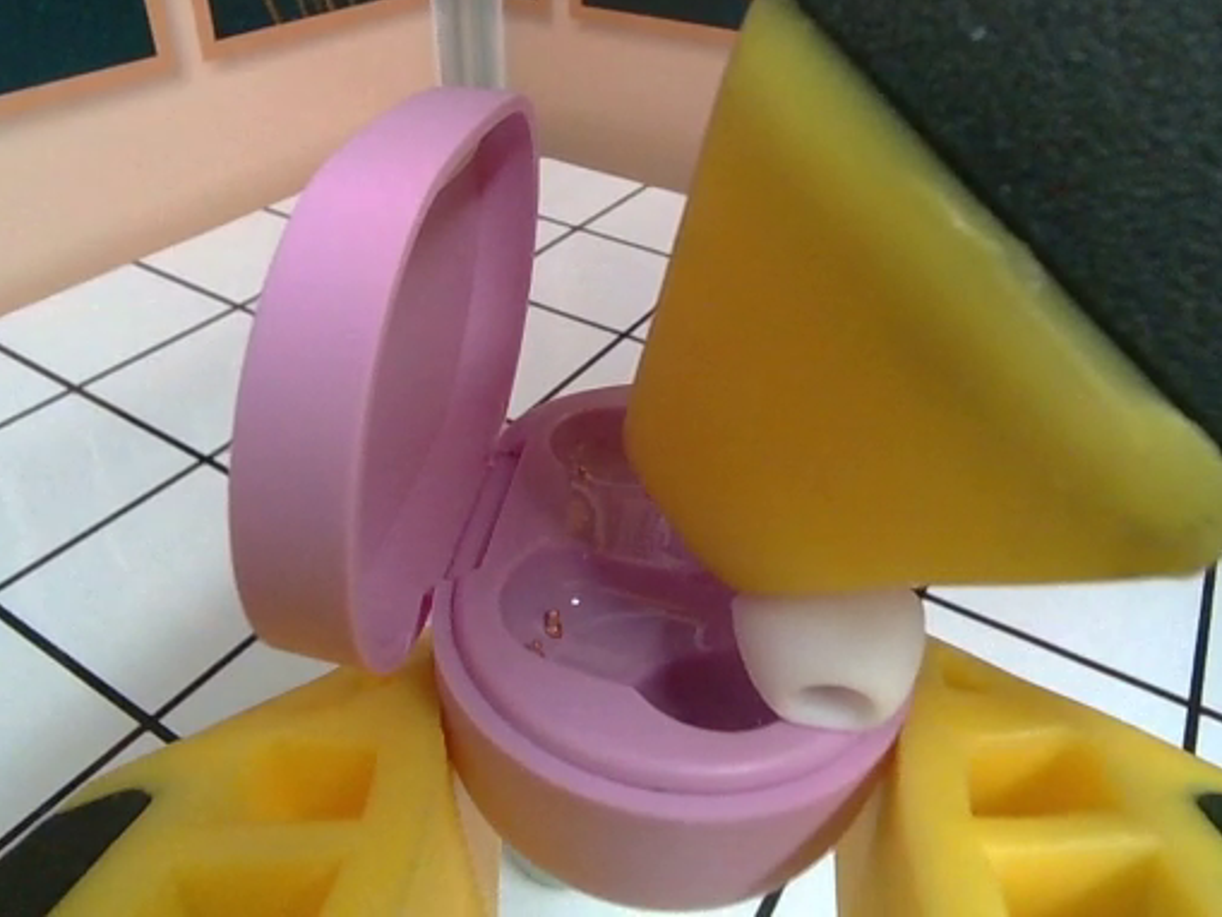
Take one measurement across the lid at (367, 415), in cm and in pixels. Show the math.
Real span ≈ 4.4 cm
Edge pixels: (312, 653), (444, 90)
Apparent span = sqrt((444 - 312)^2 + (653 - 90)^2) = 578 px
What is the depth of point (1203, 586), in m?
0.382
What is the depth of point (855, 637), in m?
0.067
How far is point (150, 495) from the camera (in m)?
0.407
